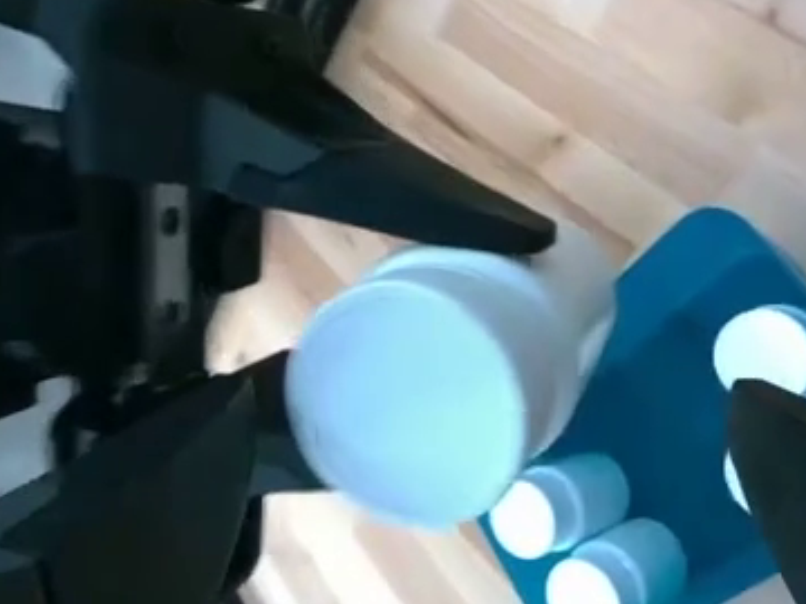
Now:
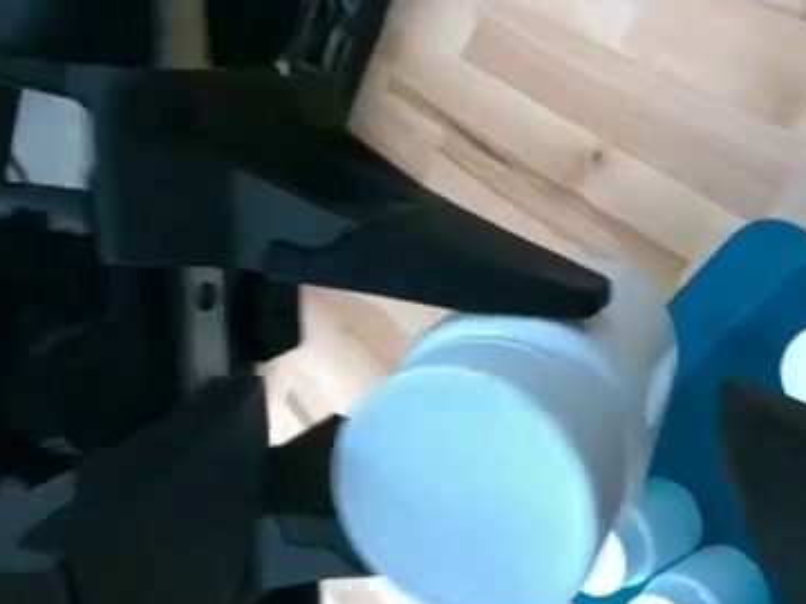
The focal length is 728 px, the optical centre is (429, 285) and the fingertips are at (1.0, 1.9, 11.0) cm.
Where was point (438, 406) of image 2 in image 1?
[392, 319]
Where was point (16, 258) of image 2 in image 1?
out of view
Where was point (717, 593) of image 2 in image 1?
[639, 563]
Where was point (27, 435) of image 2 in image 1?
out of view
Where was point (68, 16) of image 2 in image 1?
out of view
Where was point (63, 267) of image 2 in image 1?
[34, 178]
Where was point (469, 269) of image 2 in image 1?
[426, 202]
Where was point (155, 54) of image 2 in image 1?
out of view
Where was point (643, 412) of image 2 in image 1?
[576, 358]
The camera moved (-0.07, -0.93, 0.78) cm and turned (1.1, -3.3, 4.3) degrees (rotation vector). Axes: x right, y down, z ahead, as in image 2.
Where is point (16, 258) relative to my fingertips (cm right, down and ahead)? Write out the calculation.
In image 1: out of view, so can't triangulate
Estimated depth: about 12.5 cm
Right of the camera = (x - centre x) * depth / focal length = (16 - 429) * 12.5 / 728 = -7.1 cm
Down from the camera = (y - centre y) * depth / focal length = (258 - 285) * 12.5 / 728 = -0.5 cm
From the fingertips = (right, down, depth) - fingertips = (-7.1, -0.5, 12.5) - (1.0, 1.9, 11.0) = (-8.1, -2.4, 1.5) cm
Between the fingers? no
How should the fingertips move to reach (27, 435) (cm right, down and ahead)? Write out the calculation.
In image 1: out of view, so can't triangulate
Estimated depth: about 12.8 cm
Right of the camera = (x - centre x) * depth / focal length = (27 - 429) * 12.8 / 728 = -7.1 cm
Down from the camera = (y - centre y) * depth / focal length = (435 - 285) * 12.8 / 728 = 2.6 cm
From the fingertips = (right, down, depth) - fingertips = (-7.1, 2.6, 12.8) - (1.0, 1.9, 11.0) = (-8.1, 0.7, 1.8) cm
Between the fingers? no
